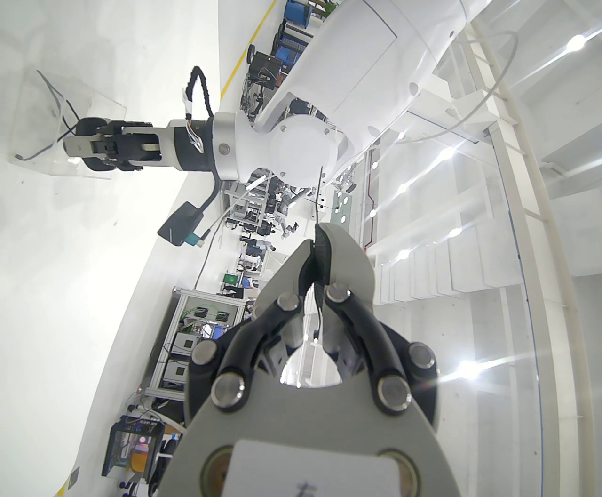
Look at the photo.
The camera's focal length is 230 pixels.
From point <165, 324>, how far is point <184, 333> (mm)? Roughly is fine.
~322 millimeters
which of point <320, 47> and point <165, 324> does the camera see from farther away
point <165, 324>
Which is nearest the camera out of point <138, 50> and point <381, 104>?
point <381, 104>
